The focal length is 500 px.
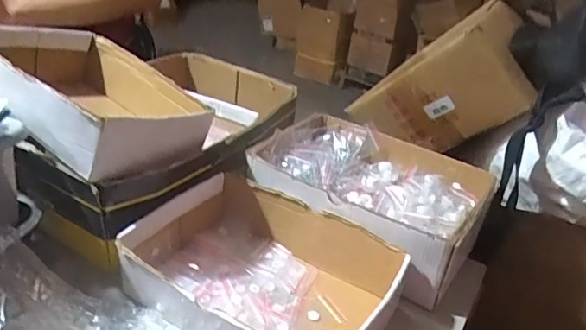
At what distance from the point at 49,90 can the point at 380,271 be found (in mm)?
359

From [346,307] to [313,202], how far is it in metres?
0.113

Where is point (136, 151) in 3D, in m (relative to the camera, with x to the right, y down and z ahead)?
(-0.160, -0.014, 0.514)

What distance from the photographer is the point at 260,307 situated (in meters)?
0.489

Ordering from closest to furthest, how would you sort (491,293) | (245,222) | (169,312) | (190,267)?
(169,312), (190,267), (245,222), (491,293)

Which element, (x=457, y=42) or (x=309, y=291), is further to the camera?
(x=457, y=42)

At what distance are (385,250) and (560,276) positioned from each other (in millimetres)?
278

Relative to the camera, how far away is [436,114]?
26.53 inches

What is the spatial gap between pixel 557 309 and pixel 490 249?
0.126 meters

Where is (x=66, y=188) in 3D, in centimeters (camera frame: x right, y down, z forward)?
(-21.9, 2.3, 48.9)

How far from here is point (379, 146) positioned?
2.180 ft

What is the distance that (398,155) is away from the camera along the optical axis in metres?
0.655

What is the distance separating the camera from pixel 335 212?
0.528 metres

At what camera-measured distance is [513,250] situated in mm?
626

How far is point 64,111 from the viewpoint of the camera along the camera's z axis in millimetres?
454

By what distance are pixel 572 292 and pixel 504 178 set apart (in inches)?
7.48

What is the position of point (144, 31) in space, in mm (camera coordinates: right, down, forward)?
(-327, -294, 1111)

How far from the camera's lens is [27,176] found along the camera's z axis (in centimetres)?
52.6

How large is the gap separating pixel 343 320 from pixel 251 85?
0.397 m

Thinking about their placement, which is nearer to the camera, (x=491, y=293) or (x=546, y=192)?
(x=546, y=192)

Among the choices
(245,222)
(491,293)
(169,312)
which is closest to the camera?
(169,312)

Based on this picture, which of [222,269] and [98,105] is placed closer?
[222,269]

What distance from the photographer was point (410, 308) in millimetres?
515
